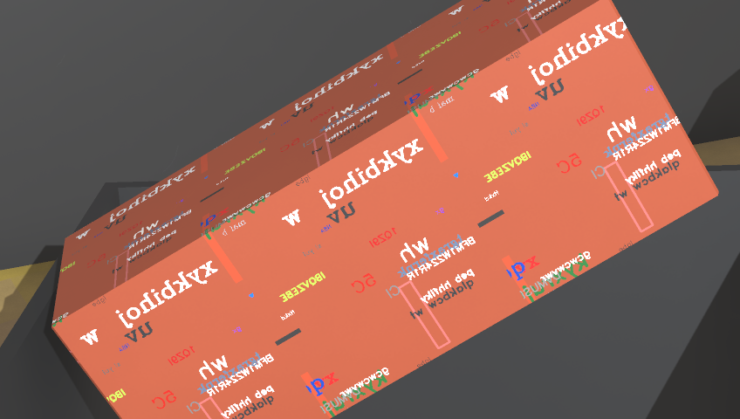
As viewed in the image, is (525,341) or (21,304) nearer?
(525,341)

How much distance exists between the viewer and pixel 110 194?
27.22 inches

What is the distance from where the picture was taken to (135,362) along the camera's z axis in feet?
1.85

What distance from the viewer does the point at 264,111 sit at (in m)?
1.11

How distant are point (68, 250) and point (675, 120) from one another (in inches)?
7.97

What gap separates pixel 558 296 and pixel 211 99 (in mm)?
446

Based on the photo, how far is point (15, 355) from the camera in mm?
560

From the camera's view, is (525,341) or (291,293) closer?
(291,293)

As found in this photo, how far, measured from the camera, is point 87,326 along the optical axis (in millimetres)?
559

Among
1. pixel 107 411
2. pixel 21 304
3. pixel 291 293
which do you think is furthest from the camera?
pixel 21 304

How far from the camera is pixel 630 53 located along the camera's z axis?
54.3cm

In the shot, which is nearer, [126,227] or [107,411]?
[126,227]

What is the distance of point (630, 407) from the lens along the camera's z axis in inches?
28.04

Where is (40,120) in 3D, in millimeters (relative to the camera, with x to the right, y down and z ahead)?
(-190, -51, 1069)

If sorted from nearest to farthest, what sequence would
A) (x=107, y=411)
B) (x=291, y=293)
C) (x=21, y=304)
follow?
(x=291, y=293), (x=107, y=411), (x=21, y=304)

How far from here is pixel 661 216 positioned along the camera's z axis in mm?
564

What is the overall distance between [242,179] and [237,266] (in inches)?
1.26

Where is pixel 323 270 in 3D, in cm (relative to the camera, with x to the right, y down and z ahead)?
(-1.4, 1.8, 56.0)

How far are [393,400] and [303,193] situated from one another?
0.621 ft

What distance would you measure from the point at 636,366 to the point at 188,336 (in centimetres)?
21.3

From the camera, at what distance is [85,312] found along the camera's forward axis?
21.95 inches

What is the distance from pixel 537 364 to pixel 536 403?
17mm

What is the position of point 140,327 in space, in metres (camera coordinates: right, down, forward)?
(-0.069, 0.036, 0.561)
